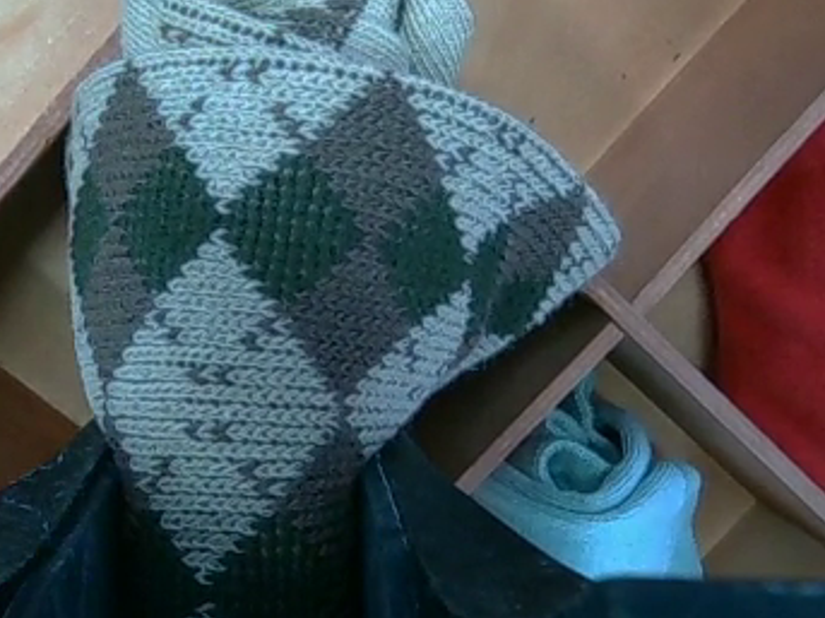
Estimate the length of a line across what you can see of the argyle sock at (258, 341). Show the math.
Actual size ≈ 5.6 cm
Edge pixels: (79, 348), (526, 331)
Size in the image = √((526 − 79)² + (348 − 331)²) = 447 px
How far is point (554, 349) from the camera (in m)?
0.152
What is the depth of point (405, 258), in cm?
10.2
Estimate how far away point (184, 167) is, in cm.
10.0
